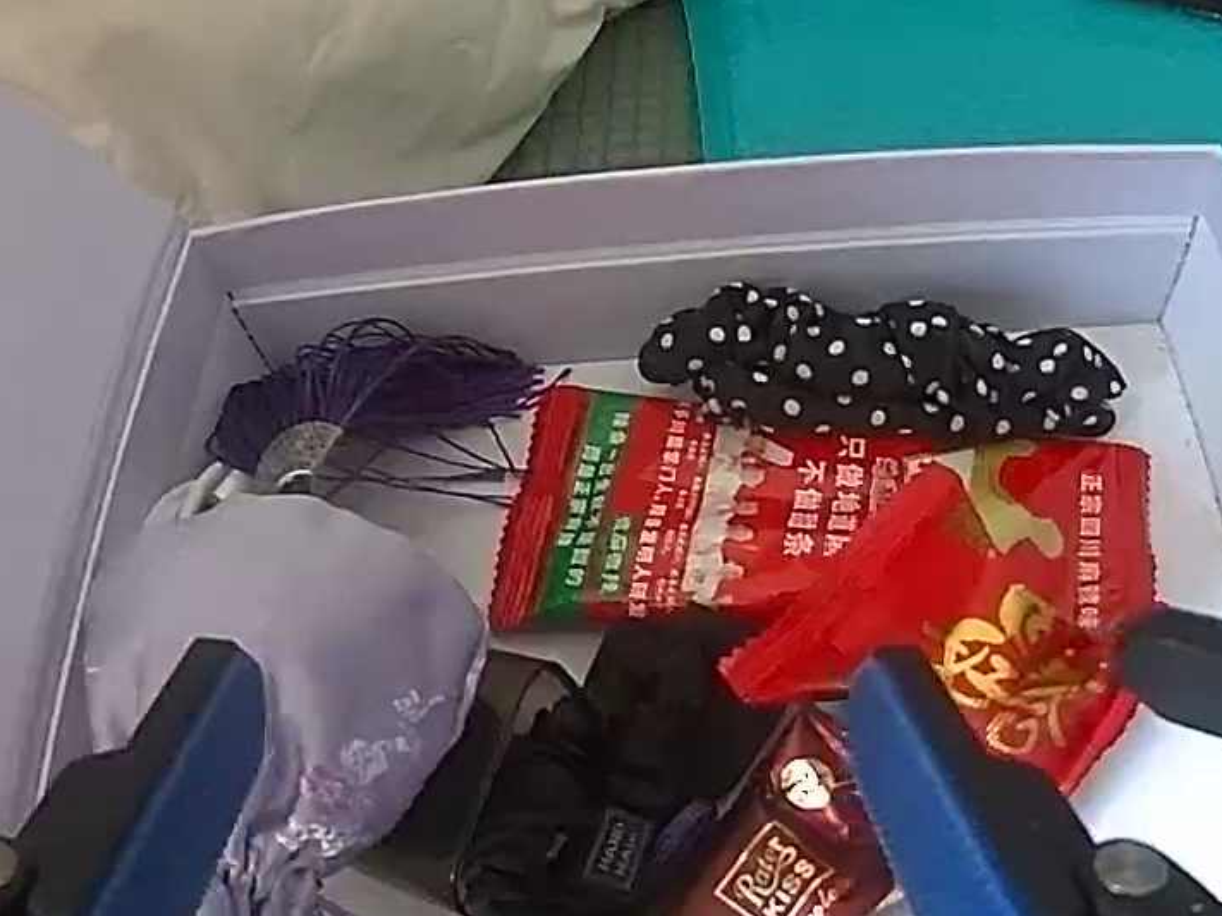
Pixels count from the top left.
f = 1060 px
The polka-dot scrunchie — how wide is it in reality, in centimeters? Roughly 2.8 centimetres.
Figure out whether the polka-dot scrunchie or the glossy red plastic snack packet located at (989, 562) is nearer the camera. The glossy red plastic snack packet.
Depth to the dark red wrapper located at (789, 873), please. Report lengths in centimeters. Roughly 18.3 centimetres.
